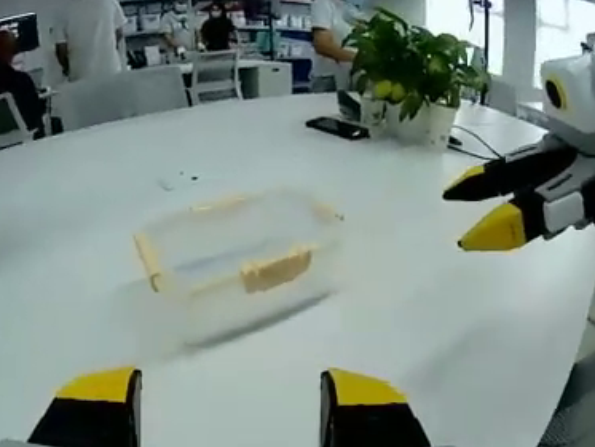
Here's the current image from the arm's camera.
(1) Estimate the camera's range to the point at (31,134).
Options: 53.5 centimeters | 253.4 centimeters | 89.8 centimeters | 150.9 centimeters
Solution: 150.9 centimeters
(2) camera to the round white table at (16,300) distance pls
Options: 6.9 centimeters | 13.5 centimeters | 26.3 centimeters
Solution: 26.3 centimeters
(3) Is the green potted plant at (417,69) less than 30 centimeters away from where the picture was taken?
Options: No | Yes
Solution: No
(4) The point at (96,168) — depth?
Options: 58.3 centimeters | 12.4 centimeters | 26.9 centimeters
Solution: 58.3 centimeters
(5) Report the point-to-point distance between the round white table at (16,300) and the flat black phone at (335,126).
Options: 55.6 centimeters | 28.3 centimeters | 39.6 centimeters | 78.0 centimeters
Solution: 78.0 centimeters
